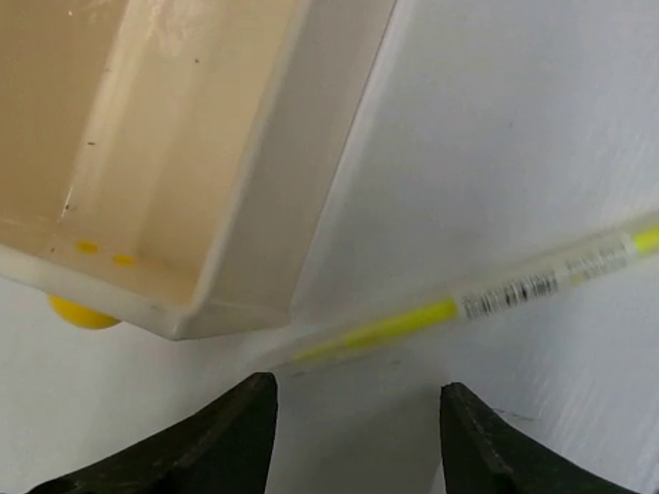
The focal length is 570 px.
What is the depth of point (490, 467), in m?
0.09
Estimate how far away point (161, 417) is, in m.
0.16
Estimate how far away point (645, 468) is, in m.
0.15
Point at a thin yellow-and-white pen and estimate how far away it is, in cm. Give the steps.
Pixel: (529, 281)
Opposite edges: (548, 253), (561, 289)
Size in pixels = √((561 - 548)² + (289 - 253)²) = 38 px
Actual size ≈ 1.1 cm
Depth = focal length · actual size / size in pixels = 570 · 1.1 / 38 = 16.5 cm
